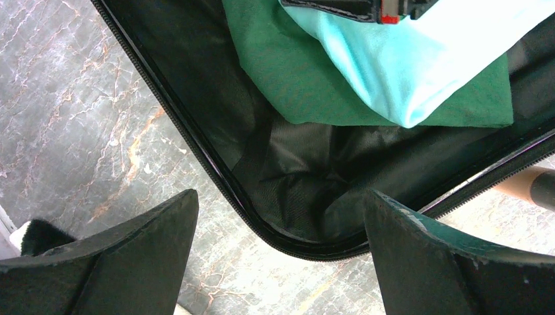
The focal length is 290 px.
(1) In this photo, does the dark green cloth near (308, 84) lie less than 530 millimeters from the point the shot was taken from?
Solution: Yes.
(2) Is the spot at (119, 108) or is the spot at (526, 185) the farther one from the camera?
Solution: spot at (119, 108)
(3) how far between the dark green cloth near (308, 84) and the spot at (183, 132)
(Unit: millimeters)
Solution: 101
